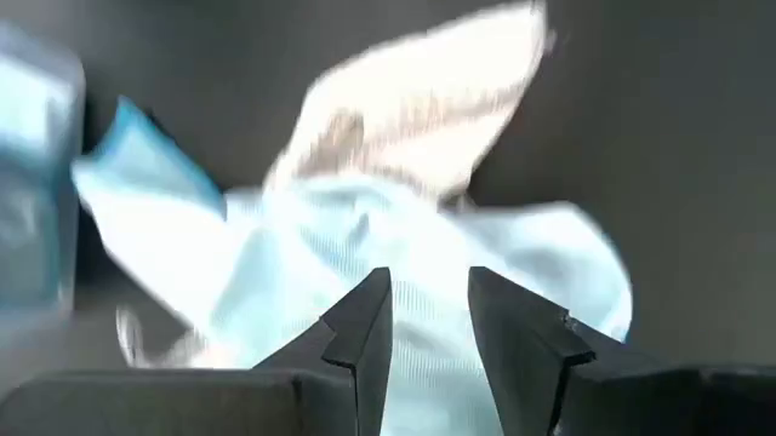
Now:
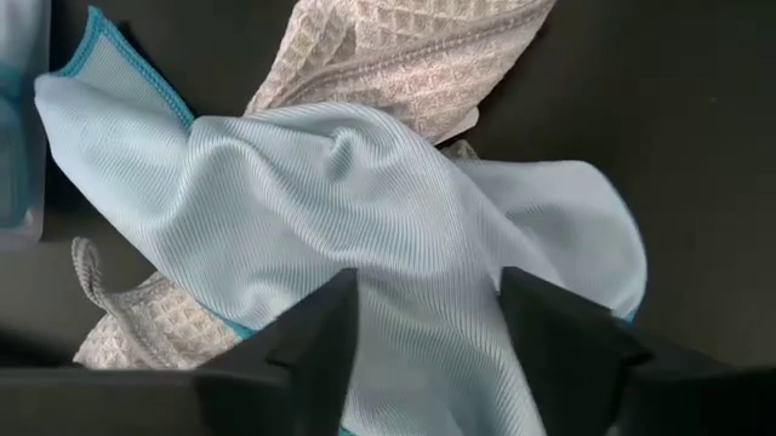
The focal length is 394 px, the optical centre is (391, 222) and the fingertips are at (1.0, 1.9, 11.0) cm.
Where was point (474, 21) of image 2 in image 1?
[463, 106]
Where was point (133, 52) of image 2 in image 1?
[161, 137]
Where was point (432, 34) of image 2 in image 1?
[429, 118]
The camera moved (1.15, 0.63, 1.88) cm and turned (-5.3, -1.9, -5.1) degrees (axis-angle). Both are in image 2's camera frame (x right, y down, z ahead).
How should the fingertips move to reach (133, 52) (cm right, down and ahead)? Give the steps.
Same point in image 1: (161, 137)
Lens distortion: small
Without the rotation = (161, 137) rotated by (5.3, 1.9, 5.1) degrees = (182, 80)
Disparity in x = 182 - 133 = 49 px
Pixels from centre = 182 - 391 = -209 px
Depth = (focal length * move right - pixels from centre * move ahead) / disparity = (394 * 1.15 - (-209) * 1.88) / 49 = (453.1 - (-392.92)) / 49 = 846.02 / 49 = 17.3 cm
Right of the camera ~ -11.5 cm
Down from the camera ~ -7.6 cm
From the fingertips = (right, down, depth) - fingertips = (-11.5, -7.6, 17.3) - (1.0, 1.9, 11.0) = (-12.5, -9.5, 6.3) cm
Between the fingers? no
